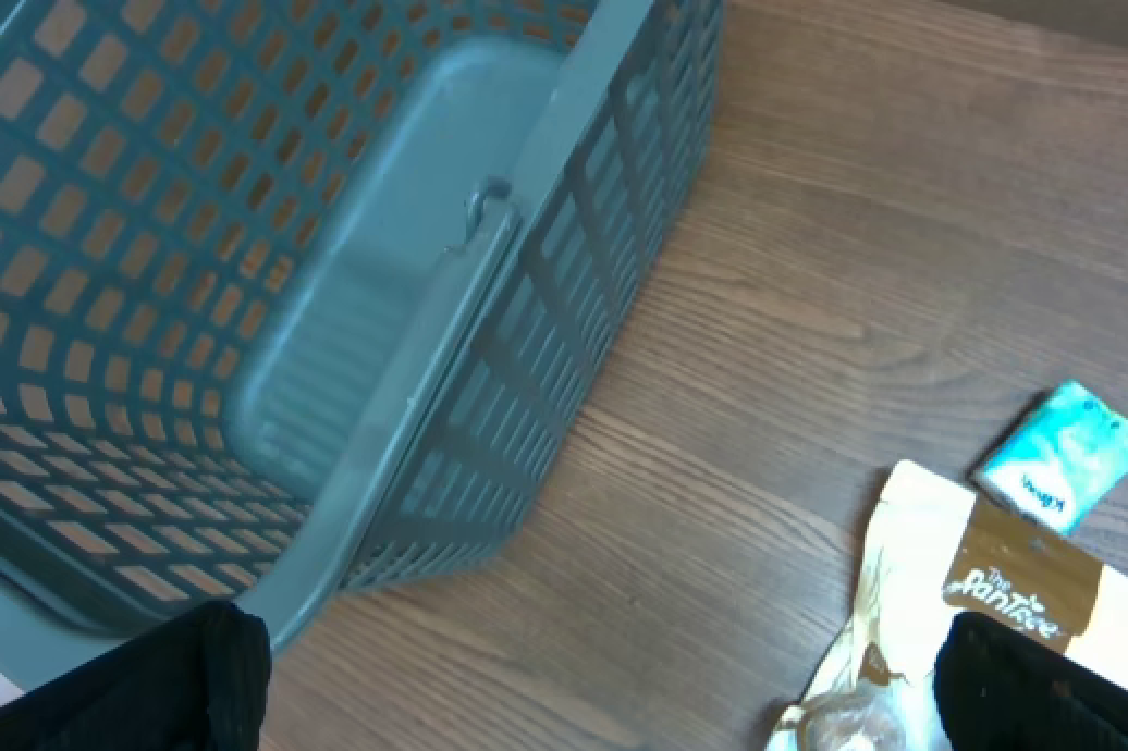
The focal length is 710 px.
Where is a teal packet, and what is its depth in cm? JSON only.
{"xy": [1074, 447], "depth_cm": 37.7}
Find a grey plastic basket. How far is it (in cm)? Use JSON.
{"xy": [284, 218], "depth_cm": 47.3}
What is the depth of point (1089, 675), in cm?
7.3
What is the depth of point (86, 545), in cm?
24.9
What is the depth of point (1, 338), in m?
0.34
